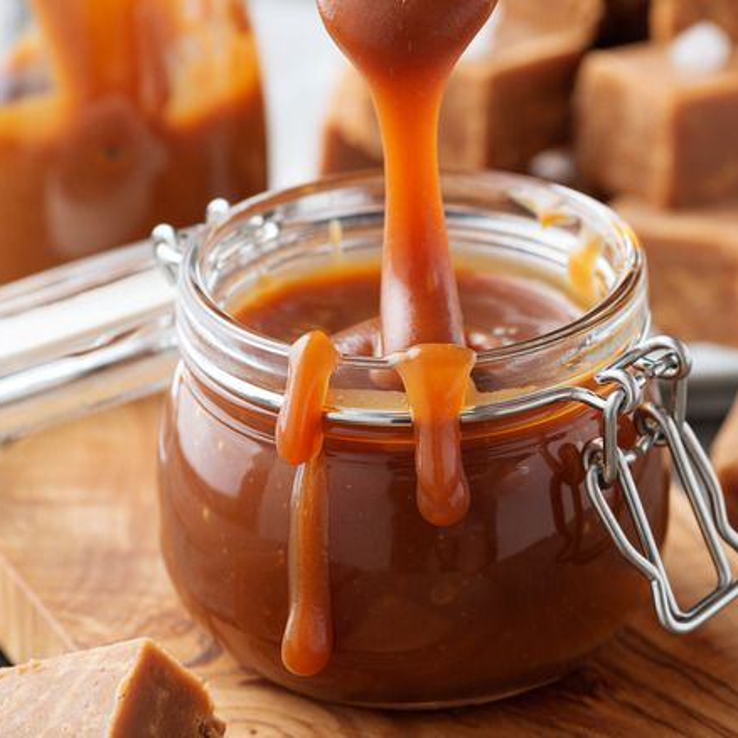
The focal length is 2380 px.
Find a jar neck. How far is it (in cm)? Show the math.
Position in the image: (474, 240)
Opposite edges: (177, 297), (642, 280)
Span in the image = √((642 - 177)² + (297 - 280)²) = 465 px
Actual span ≈ 8.1 cm
Distance from the camera = focal length × actual span / span in the image = 2380 × 8.1 / 465 = 41.5 cm
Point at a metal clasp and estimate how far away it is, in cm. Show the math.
Position in the image: (684, 465)
Opposite edges: (631, 351), (701, 620)
Span in the image = √((701 - 631)² + (620 - 351)²) = 278 px
Actual span ≈ 4.6 cm
Distance from the camera = focal length × actual span / span in the image = 2380 × 4.6 / 278 = 39.4 cm
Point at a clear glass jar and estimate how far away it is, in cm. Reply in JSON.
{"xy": [514, 457], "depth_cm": 37.8}
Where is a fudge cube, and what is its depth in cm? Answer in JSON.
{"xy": [689, 125], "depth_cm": 60.7}
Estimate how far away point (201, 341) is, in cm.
38.4
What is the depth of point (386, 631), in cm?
37.8
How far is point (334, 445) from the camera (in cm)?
37.4
